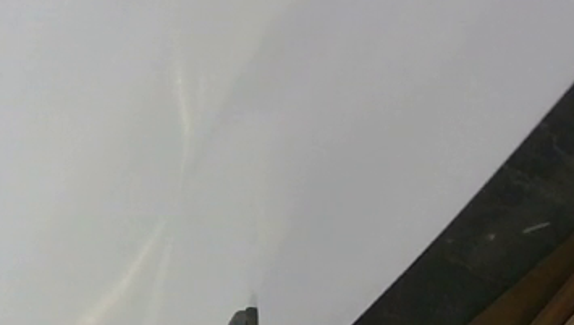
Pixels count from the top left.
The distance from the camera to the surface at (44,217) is 204 millimeters.
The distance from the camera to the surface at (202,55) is 177 millimeters.
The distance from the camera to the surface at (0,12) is 185 millimeters.
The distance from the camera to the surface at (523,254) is 211 millimeters.
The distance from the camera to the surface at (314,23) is 167 millimeters.
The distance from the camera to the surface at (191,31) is 176 millimeters.
